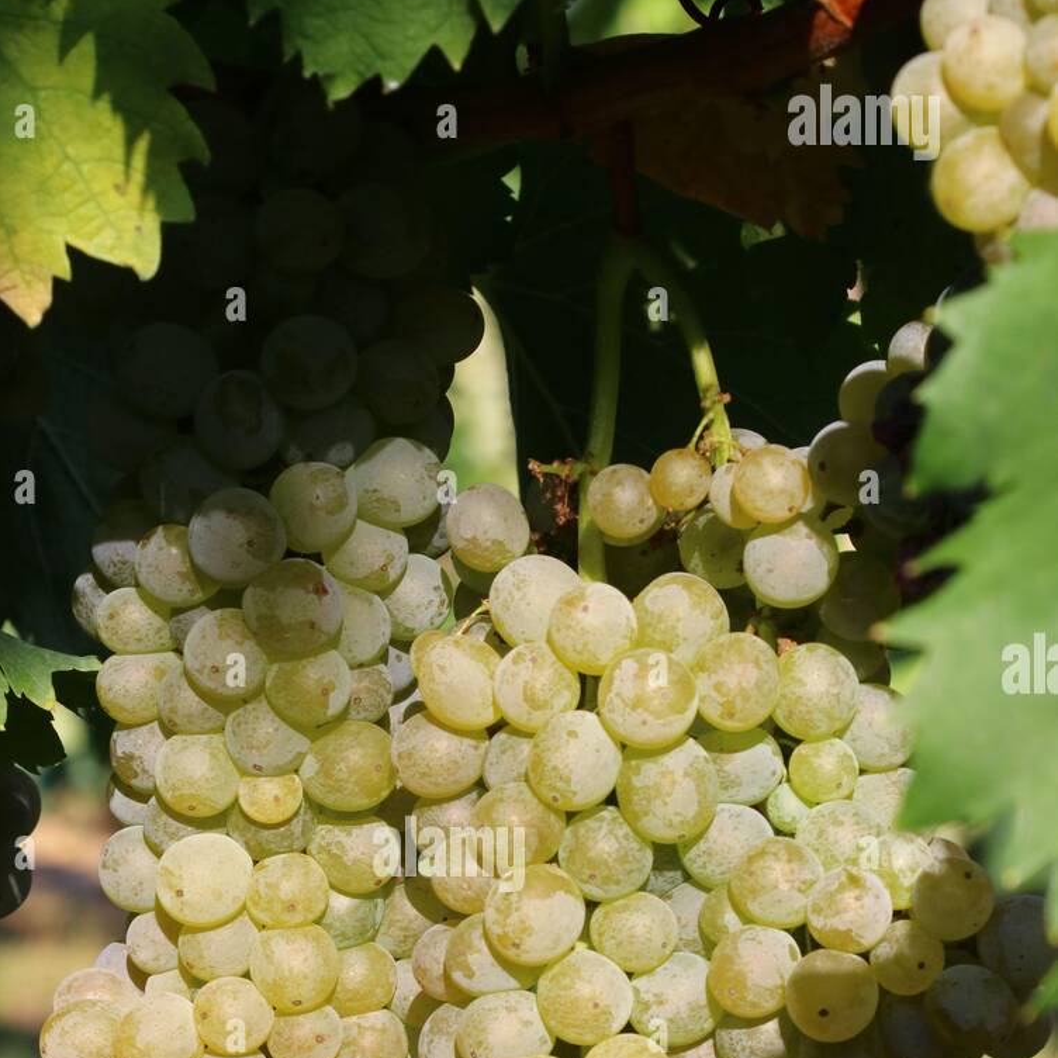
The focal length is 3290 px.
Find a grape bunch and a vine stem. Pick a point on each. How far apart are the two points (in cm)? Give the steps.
Grape bunch: pixel (259, 830), depth: about 58.4 cm
Vine stem: pixel (605, 394), depth: about 56.1 cm
Difference in the image plane: about 9.5 cm
Depth difference = 58.4 - 56.1 = 2.3 cm
Straight-line distance = sqrt(difference in the image plane^2 + depth difference^2) = sqrt(9.5^2 + 2.3^2) = 9.8 cm
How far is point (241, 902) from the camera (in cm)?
58.1
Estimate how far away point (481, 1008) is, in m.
0.556
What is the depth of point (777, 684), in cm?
55.3
